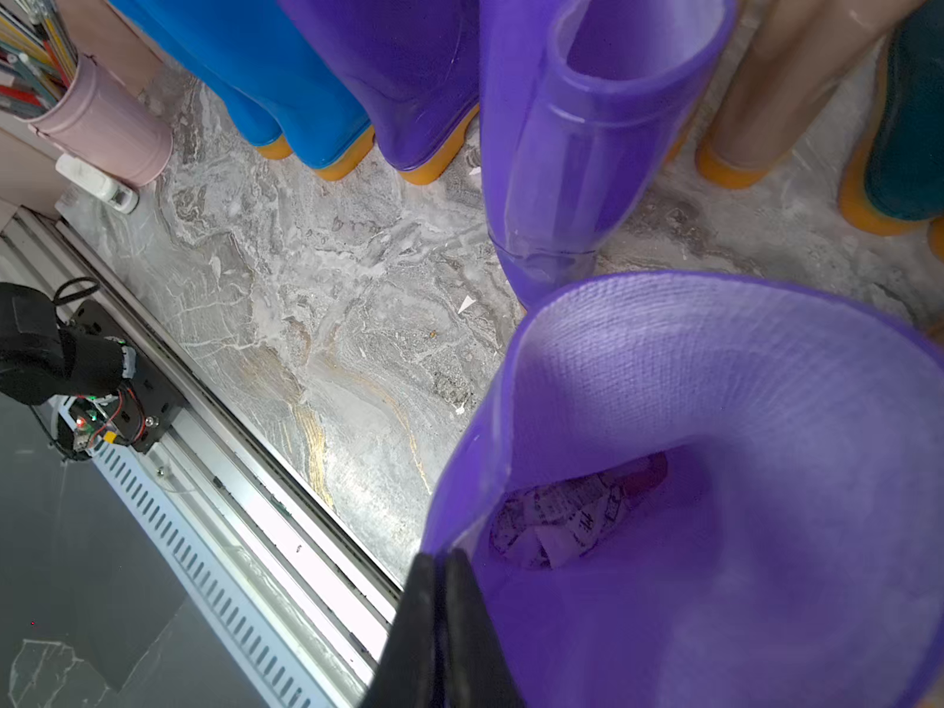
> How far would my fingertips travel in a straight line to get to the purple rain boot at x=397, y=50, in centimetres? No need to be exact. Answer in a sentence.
Measured at the fingertips, my distance to the purple rain boot at x=397, y=50 is 32 cm.
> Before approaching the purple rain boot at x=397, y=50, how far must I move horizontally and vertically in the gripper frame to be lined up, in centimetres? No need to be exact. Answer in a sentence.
The in-plane displacement from the gripper axis to the purple rain boot at x=397, y=50 amounts to 4 cm left and 14 cm up.
